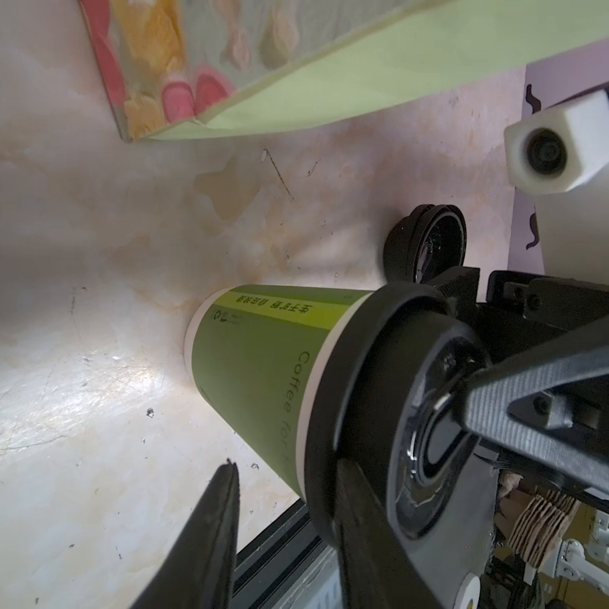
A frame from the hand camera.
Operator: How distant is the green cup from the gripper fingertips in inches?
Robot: 2
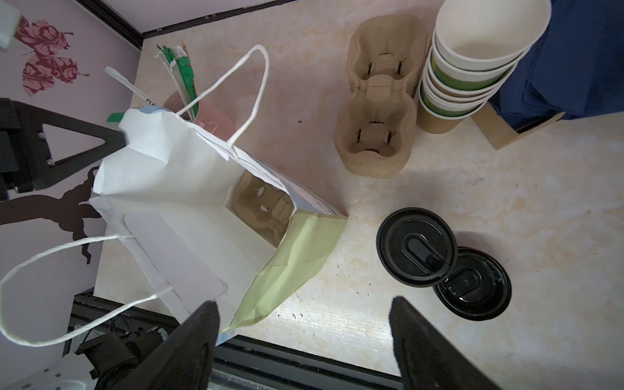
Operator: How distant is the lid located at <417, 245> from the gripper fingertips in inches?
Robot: 8
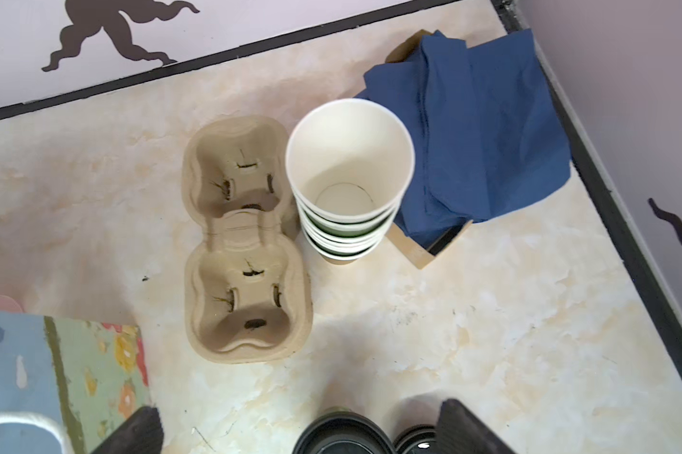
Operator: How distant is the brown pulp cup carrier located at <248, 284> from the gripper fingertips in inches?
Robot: 9
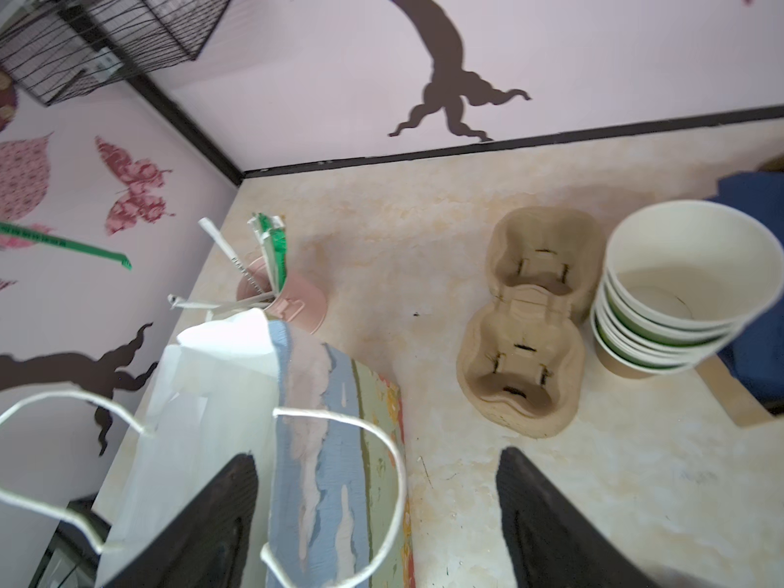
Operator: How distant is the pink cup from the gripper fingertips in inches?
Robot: 16
